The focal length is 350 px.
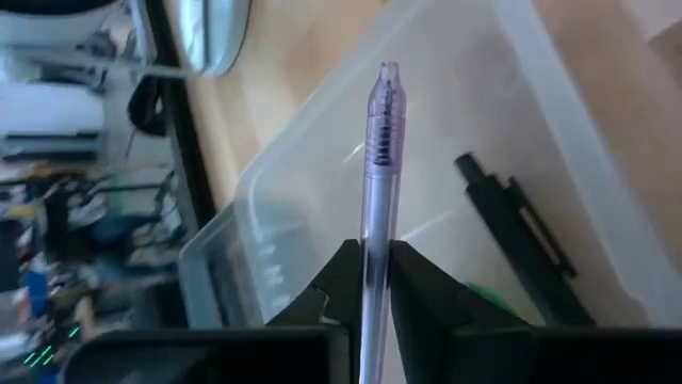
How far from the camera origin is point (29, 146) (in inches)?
140.12

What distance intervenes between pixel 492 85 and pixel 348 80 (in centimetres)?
6.6

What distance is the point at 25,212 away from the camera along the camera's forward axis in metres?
2.13

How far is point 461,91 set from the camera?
110mm

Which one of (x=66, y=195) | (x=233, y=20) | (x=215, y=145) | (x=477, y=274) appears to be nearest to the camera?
(x=477, y=274)

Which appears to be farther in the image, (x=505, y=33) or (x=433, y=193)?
(x=433, y=193)

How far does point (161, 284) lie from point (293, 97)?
2210 millimetres

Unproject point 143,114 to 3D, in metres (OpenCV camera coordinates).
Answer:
(-0.189, -0.076, 0.323)

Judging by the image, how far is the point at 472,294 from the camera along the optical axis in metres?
0.07

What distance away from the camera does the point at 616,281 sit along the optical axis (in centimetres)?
8.4

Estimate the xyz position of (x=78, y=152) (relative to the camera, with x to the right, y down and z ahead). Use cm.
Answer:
(-296.8, -48.4, 381.9)

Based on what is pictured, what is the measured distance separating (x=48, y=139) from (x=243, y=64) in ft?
15.29

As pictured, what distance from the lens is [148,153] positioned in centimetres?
314.2

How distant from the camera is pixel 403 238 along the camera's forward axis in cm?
13.7

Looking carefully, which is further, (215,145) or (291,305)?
(215,145)

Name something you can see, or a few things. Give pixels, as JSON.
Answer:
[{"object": "box", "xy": [266, 203]}, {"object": "black pen", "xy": [512, 240]}, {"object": "clear purple-tinted pen", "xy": [379, 160]}]

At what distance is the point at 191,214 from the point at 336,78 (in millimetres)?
176

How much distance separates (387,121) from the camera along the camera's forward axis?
8.3 cm
